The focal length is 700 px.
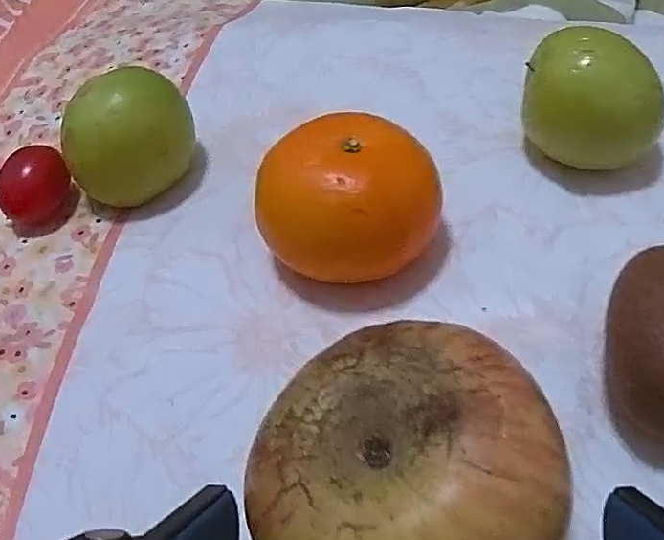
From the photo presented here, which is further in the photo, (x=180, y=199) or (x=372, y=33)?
(x=372, y=33)

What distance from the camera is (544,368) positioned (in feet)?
0.680

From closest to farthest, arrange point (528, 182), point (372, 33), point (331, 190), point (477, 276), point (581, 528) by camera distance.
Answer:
point (581, 528), point (331, 190), point (477, 276), point (528, 182), point (372, 33)

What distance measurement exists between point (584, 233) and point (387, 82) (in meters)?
0.117

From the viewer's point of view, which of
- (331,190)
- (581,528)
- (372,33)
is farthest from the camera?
(372,33)

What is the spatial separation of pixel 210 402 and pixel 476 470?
0.121m

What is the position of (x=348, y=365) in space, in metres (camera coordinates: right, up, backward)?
(0.003, -0.018, -0.133)

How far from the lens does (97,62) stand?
0.355m

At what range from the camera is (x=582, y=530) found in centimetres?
17.3

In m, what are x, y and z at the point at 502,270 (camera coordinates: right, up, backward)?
(0.057, 0.000, -0.233)

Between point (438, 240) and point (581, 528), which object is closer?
point (581, 528)

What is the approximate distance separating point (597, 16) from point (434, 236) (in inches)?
19.24

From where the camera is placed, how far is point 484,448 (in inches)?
4.41

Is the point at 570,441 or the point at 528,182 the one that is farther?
the point at 528,182

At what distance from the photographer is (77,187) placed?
29.0 centimetres

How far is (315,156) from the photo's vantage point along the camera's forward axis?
0.709 ft

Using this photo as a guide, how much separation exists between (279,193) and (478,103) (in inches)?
4.60

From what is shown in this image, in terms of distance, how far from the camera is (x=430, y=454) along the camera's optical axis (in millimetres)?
113

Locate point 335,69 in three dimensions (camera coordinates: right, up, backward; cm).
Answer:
(0.0, 9.2, -32.0)

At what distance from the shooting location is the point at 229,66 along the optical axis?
33.3 cm

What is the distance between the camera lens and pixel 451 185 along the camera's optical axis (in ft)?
0.861

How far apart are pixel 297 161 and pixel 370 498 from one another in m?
0.128

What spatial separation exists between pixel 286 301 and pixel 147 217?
7.3 centimetres
